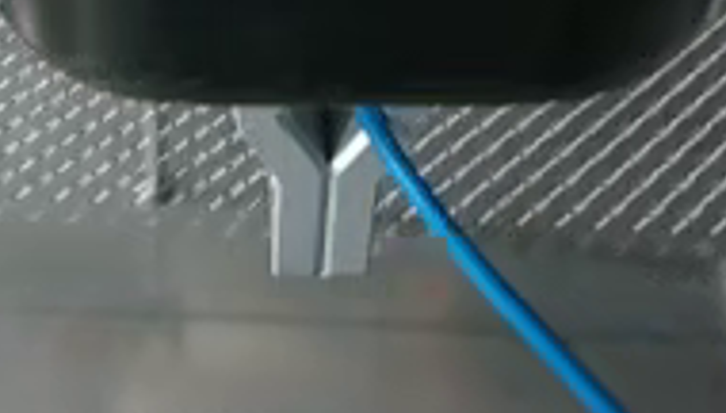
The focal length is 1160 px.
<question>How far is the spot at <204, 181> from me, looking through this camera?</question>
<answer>60.0 cm</answer>
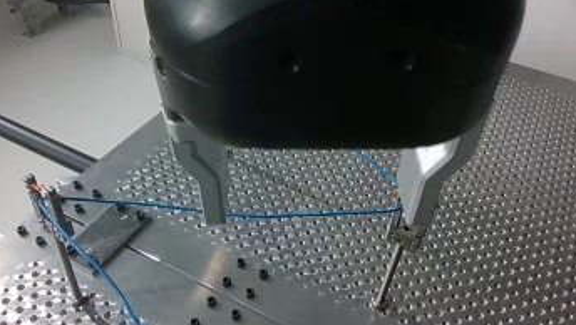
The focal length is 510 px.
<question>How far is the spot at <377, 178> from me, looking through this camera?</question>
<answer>70.8 cm</answer>
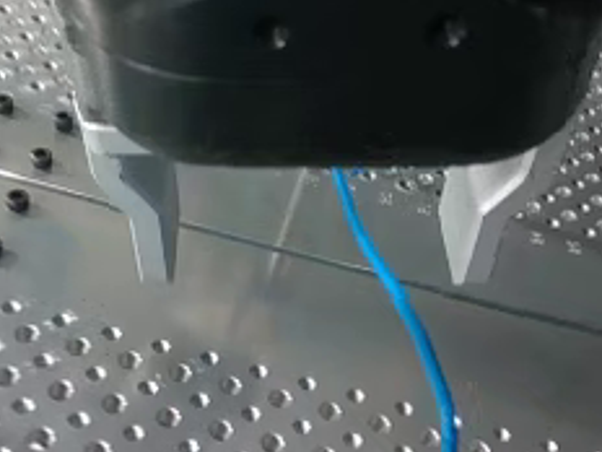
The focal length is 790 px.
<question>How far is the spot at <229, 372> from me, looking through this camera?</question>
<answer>30.7 cm</answer>
